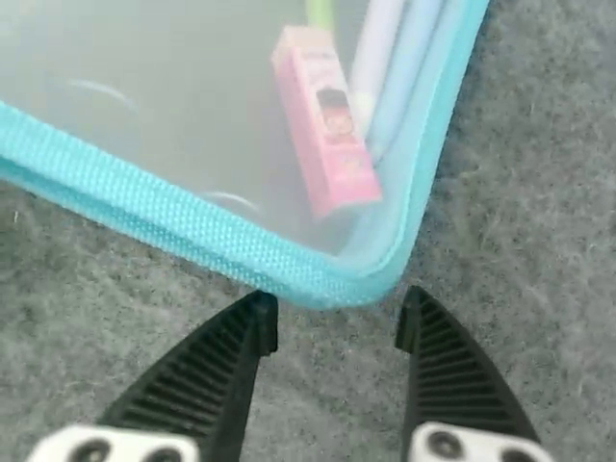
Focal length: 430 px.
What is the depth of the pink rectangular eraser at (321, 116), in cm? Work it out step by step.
True size: about 2.3 cm
Endpoints: (289, 126), (348, 109)
Size in pixels = sqrt((348 - 289)^2 + (126 - 109)^2) = 61 px
Distance = focal length * true size / size in pixels = 430 * 2.3 / 61 = 16.2 cm
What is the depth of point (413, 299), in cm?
12.7
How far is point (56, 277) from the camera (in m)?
0.16
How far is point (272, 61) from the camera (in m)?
0.17
